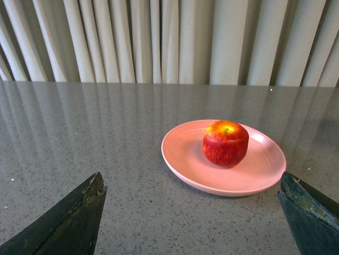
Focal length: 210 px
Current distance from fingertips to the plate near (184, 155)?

approximately 267 millimeters

